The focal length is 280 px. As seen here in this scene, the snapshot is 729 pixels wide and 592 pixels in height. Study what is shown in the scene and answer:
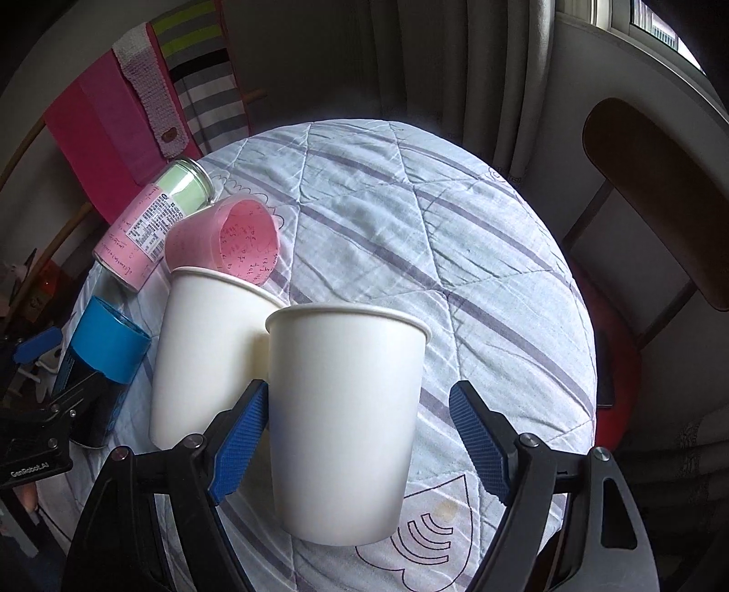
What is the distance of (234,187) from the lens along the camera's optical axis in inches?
10.09

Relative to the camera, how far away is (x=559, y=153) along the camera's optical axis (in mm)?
453

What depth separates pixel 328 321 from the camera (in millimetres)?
92

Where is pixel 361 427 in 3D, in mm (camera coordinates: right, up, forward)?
(1, -37, 84)

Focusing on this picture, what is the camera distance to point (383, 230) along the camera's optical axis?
0.196 meters

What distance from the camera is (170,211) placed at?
0.666 ft

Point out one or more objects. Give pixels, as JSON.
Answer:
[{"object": "wooden chair", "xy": [660, 200]}]

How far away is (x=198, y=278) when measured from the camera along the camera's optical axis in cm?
11.2

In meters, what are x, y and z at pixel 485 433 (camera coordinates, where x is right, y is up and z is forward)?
(0.041, -0.039, 0.078)

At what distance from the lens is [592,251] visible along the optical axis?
48.7cm

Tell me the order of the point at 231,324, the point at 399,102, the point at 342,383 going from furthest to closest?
the point at 399,102 > the point at 231,324 > the point at 342,383

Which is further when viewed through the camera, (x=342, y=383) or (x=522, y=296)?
(x=522, y=296)

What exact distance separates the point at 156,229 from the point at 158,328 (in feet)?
0.296

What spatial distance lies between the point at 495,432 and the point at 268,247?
0.188m

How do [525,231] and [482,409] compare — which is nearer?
[482,409]

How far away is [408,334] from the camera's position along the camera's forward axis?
0.097 m

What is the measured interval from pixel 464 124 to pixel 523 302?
69.9cm

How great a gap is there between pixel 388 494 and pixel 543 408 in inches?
4.01
